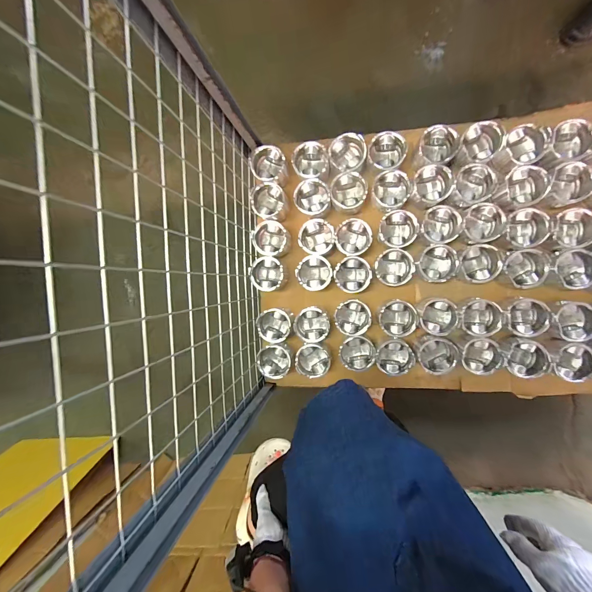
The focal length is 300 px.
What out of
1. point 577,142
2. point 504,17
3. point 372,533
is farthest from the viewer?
point 504,17

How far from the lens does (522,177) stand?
2.275 feet

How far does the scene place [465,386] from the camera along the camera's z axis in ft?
2.599

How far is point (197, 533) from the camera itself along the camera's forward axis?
0.827m

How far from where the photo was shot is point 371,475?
0.406m

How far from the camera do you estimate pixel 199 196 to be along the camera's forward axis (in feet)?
1.732

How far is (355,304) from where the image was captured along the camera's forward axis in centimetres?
76.5

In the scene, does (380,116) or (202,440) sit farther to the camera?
(380,116)

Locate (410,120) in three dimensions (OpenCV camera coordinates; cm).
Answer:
(37.1, -56.5, 95.3)

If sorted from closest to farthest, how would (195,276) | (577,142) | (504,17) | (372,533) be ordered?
1. (372,533)
2. (195,276)
3. (577,142)
4. (504,17)

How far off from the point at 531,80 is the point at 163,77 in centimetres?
112.0

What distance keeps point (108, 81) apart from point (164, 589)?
3.194 ft

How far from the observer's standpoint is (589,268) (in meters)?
0.694

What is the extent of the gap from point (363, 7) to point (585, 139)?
2.902ft

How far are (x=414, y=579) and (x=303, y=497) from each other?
15.9 cm

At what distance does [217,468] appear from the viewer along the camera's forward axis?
494 mm

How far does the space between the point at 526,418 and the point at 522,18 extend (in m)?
1.248

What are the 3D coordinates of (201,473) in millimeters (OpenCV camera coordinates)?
(-150, 281, 468)

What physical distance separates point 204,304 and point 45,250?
290mm

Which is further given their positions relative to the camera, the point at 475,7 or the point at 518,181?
the point at 475,7

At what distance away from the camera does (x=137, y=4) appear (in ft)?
1.216

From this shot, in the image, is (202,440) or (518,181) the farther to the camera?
(518,181)

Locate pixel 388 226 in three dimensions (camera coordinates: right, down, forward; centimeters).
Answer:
(24.0, -18.0, 76.5)
